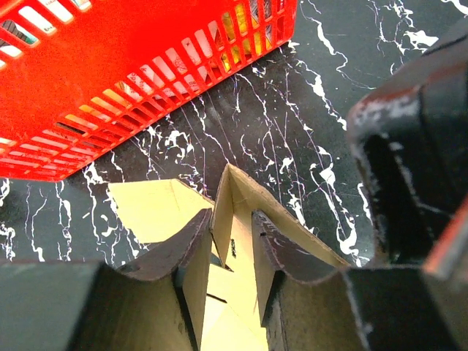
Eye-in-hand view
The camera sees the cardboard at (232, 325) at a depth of 29 cm.
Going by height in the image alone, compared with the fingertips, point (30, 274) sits lower.
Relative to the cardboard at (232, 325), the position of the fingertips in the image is higher.
